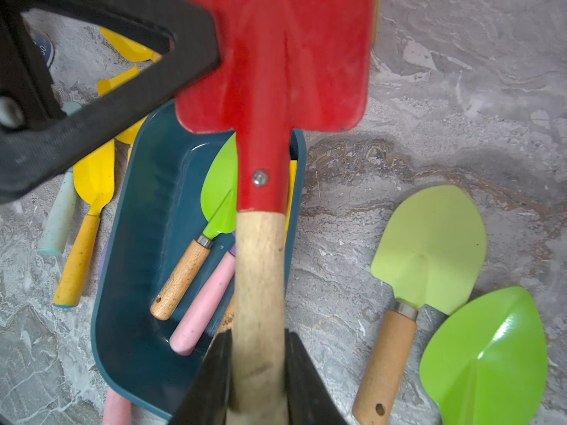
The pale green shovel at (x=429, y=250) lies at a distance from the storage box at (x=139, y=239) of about 27.1 centimetres.
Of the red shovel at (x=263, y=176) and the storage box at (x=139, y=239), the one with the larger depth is the storage box.
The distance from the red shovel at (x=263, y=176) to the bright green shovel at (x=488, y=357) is 22.9 centimetres.
